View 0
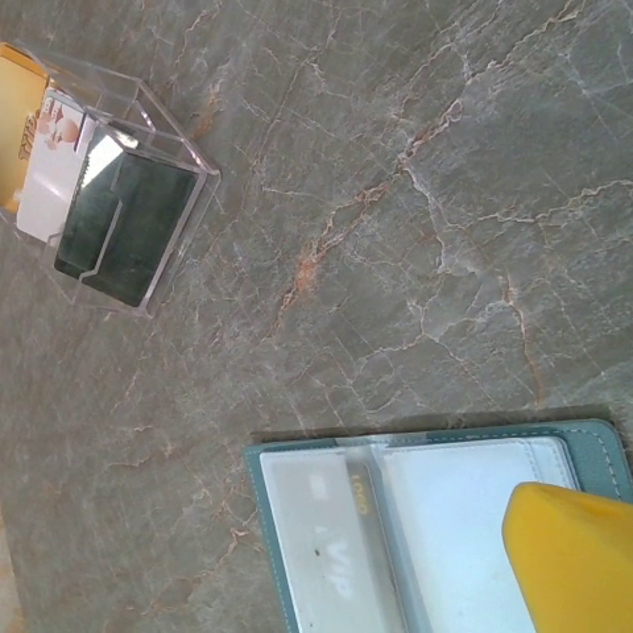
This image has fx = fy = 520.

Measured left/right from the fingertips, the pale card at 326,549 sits 34 mm right.
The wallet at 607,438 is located 113 mm from the end effector's fingertips.
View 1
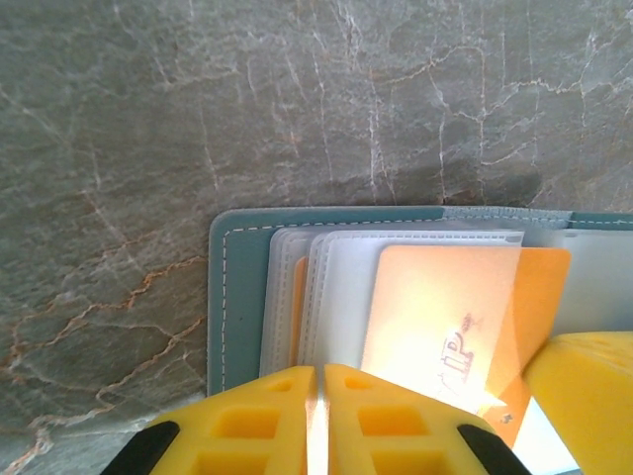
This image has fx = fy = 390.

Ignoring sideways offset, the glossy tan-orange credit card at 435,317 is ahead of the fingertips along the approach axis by 9 mm.
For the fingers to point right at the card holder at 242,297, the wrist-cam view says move up.
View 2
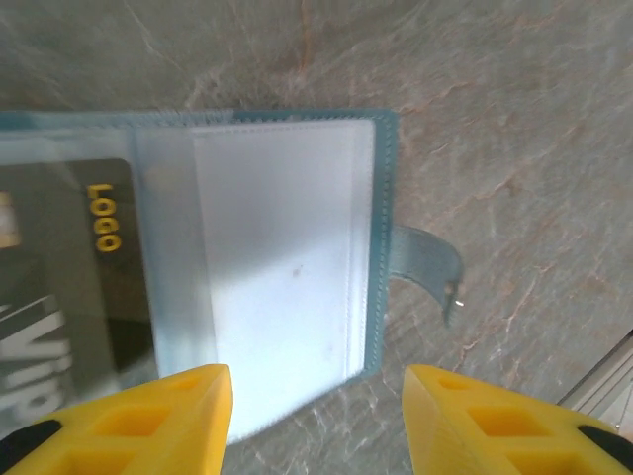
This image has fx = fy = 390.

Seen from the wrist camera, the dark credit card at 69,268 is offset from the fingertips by 53 mm left.
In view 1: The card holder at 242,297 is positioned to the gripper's left.
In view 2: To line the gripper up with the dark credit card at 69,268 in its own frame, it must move 30 mm up.
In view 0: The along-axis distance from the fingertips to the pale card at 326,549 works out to 84 mm.
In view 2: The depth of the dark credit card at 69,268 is 83 mm.
